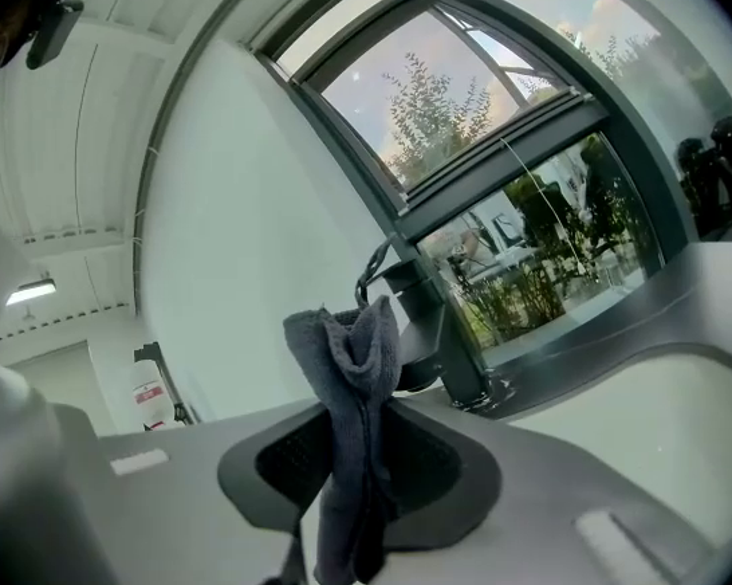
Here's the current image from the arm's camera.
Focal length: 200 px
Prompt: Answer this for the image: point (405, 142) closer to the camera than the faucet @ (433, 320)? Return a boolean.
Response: false

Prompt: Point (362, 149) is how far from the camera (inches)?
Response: 23.0

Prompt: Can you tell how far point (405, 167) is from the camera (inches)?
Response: 23.0

